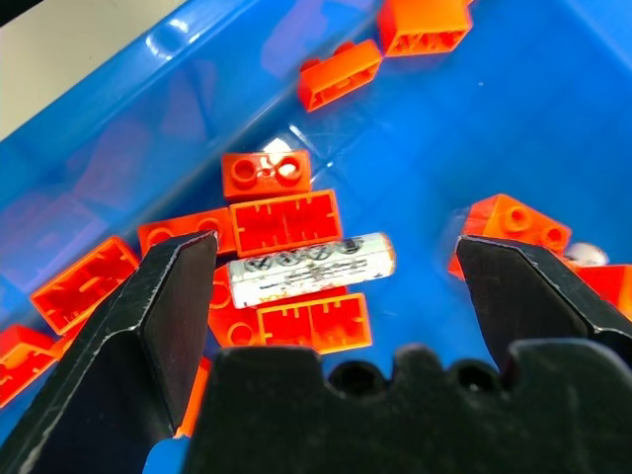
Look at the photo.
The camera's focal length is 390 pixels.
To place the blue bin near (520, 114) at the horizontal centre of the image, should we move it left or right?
left
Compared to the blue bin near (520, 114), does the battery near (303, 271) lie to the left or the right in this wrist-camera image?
left
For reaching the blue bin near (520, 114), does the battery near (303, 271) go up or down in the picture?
up
